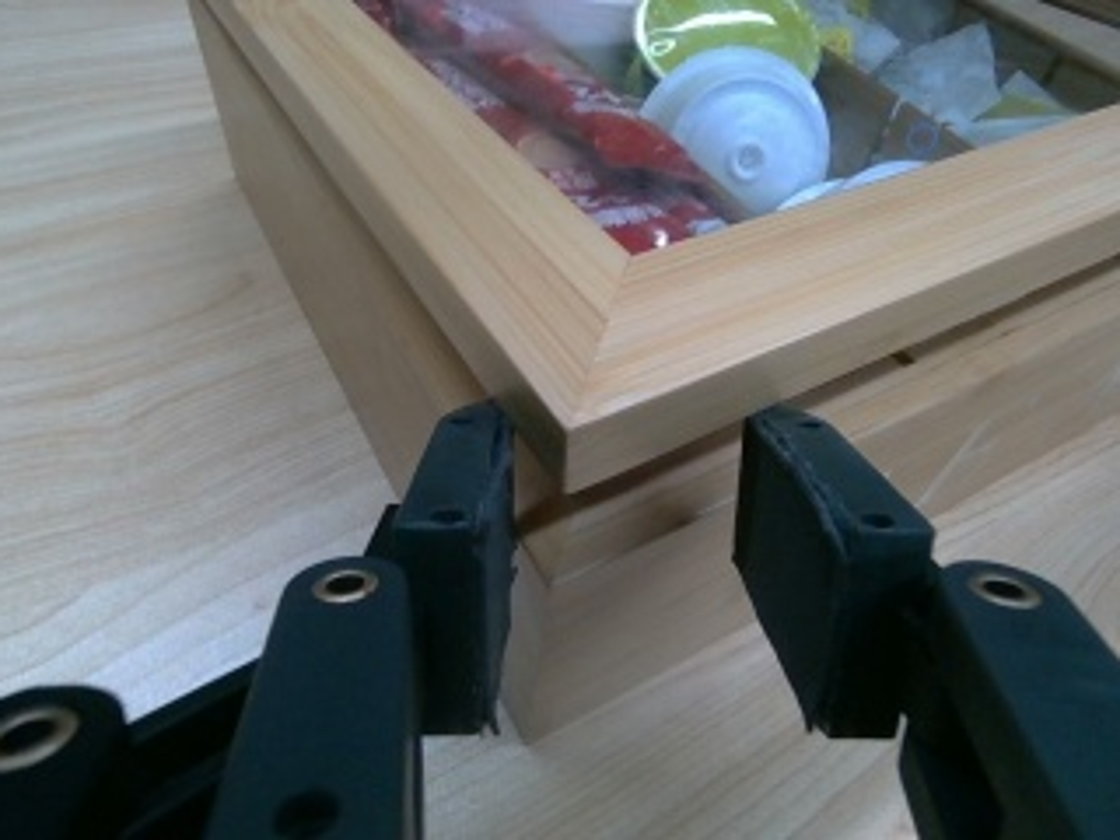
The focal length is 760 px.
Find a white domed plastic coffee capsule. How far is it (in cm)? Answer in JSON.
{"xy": [736, 103], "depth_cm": 17.7}
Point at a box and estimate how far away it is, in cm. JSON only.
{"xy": [971, 302], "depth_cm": 11.0}
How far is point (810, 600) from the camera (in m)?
0.078
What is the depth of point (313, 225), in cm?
18.4
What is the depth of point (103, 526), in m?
0.185
